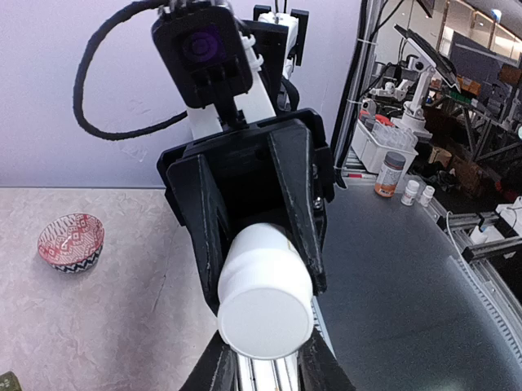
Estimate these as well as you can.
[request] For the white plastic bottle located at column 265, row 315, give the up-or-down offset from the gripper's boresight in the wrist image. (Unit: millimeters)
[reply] 23 up
